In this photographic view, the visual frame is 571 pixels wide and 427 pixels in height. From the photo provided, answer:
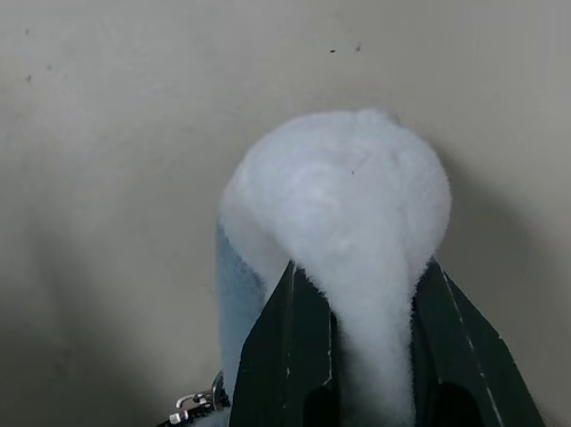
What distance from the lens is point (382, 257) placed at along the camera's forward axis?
0.225 feet

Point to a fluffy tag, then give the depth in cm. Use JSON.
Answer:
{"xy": [334, 205], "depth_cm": 7.1}

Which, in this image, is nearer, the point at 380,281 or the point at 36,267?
the point at 380,281

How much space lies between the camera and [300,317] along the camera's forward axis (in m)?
0.07

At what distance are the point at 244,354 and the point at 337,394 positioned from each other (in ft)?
0.05

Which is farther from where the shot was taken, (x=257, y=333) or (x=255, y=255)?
(x=255, y=255)

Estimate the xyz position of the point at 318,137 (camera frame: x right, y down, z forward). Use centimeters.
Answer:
(0.6, -1.4, 8.2)

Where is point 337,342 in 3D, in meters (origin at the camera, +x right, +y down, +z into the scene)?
(0.008, 0.019, 0.065)

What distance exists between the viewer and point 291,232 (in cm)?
7.4

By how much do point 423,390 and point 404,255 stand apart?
2.0 cm

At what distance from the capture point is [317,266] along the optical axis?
0.229ft

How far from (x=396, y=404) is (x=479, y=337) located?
16 mm

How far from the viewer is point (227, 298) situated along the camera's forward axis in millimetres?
108

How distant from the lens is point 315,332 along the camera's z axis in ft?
0.21

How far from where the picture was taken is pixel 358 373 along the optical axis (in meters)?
0.07

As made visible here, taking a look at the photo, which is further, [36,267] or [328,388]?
[36,267]

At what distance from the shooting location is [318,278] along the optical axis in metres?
0.07
